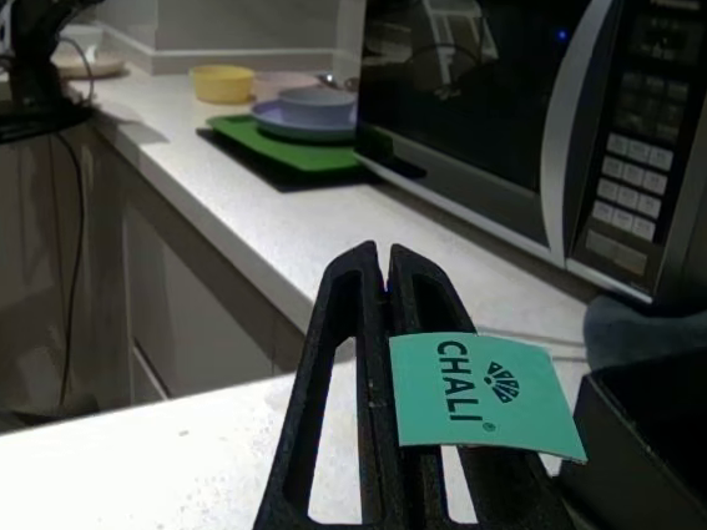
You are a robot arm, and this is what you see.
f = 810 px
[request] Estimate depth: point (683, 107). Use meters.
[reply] Roughly 0.621 m
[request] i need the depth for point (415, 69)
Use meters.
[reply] Roughly 0.871 m
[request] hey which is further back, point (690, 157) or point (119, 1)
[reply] Point (119, 1)
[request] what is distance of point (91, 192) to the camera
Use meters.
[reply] Roughly 1.466 m
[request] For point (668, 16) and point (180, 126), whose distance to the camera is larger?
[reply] Point (180, 126)
